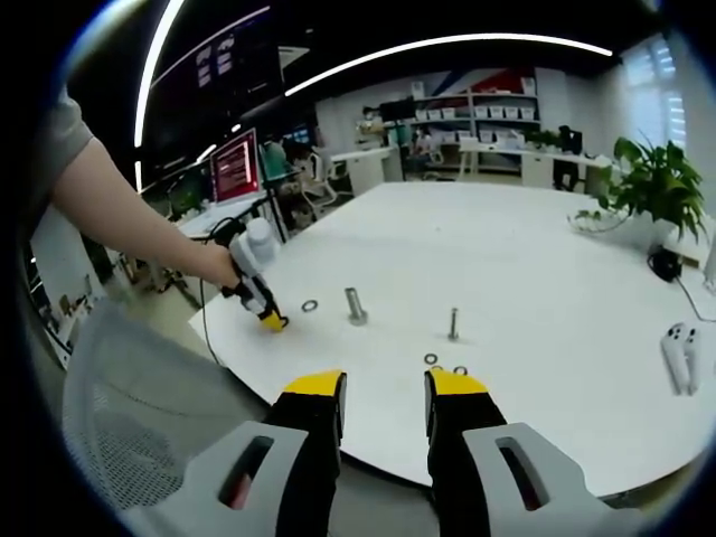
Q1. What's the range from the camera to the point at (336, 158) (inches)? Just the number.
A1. 150.8

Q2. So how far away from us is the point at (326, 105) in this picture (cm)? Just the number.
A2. 533.7

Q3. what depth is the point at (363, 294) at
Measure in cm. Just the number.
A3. 47.2

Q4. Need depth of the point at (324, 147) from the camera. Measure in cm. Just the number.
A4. 596.8

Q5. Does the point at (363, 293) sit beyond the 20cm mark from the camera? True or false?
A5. true

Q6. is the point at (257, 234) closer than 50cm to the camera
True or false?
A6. true

